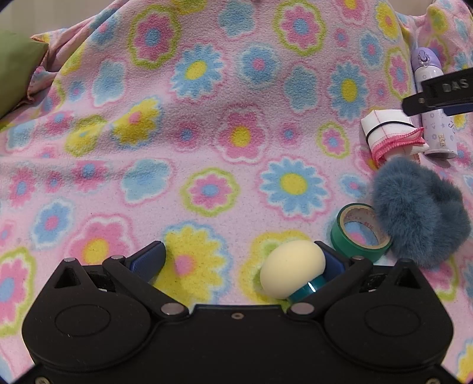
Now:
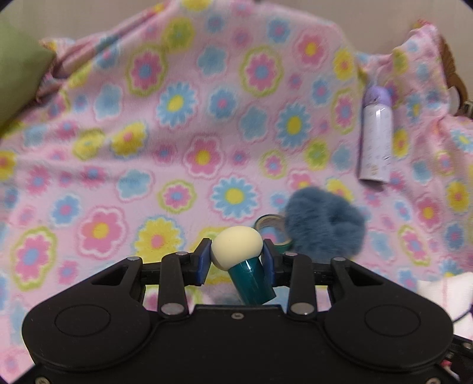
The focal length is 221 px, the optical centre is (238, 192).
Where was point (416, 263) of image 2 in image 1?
out of view
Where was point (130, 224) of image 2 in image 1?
[140, 238]
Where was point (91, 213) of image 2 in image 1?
[85, 225]
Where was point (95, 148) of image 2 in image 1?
[93, 138]
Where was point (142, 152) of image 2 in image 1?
[156, 136]
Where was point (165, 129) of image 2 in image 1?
[184, 102]
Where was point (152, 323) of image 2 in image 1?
on the gripper
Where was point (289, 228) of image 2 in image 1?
[390, 220]
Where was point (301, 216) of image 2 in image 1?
[403, 199]
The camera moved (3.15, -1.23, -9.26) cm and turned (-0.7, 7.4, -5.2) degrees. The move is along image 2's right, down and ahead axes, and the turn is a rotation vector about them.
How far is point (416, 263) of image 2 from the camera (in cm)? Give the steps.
In image 1: out of view, so can't triangulate
Depth ≈ 24.1 cm
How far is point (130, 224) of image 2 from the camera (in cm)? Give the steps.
In image 1: (140, 238)
Lens distortion: too large to triangulate
Depth ≈ 22.9 cm
